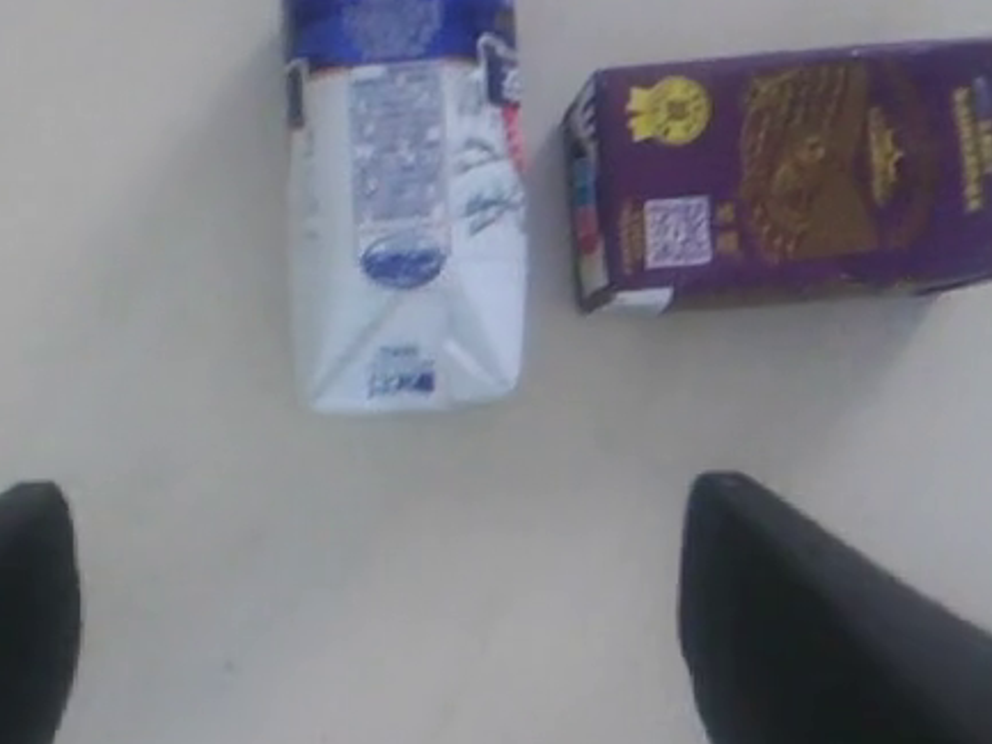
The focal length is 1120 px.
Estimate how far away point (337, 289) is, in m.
0.216
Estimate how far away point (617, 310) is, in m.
0.250
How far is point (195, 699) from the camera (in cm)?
26.6
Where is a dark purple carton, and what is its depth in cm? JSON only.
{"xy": [825, 172], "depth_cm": 23.6}
